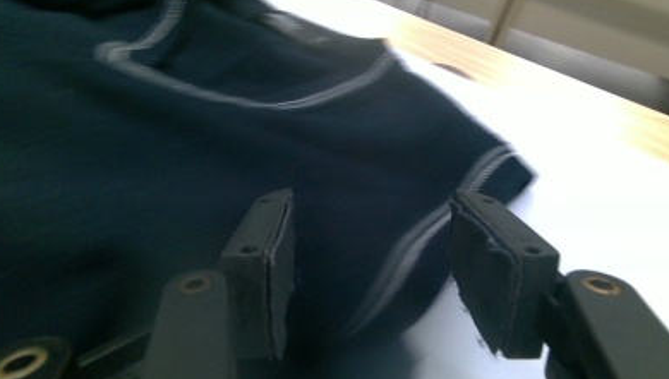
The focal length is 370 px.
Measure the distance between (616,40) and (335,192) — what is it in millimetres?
1404

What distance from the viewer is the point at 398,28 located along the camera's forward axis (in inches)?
13.81

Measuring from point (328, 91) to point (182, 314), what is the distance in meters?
0.18

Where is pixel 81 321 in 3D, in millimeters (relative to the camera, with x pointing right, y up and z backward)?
(-64, -34, -94)

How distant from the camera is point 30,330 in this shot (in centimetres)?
9.3

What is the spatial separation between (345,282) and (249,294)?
4.4 centimetres

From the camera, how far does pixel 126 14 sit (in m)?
0.25

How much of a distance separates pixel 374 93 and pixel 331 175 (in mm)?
81

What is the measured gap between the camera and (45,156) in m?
0.13

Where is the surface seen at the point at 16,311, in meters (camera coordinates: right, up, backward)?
(-0.081, -0.031, -0.095)

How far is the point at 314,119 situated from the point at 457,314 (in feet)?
0.37

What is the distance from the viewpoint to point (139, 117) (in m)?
0.16

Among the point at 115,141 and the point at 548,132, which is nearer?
the point at 115,141

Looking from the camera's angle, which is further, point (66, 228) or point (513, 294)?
point (66, 228)

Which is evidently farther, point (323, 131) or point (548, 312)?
point (323, 131)

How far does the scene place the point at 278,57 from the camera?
0.24m

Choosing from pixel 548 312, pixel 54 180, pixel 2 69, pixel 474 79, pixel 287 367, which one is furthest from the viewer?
pixel 474 79

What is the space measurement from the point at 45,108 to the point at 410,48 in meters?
0.27

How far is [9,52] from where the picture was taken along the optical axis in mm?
177

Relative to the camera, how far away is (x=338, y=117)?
0.20m

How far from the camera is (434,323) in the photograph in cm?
15.3

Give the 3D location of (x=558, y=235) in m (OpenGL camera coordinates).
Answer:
(0.115, -0.024, -0.189)

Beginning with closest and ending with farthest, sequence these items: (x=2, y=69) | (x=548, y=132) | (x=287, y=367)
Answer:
(x=287, y=367)
(x=2, y=69)
(x=548, y=132)
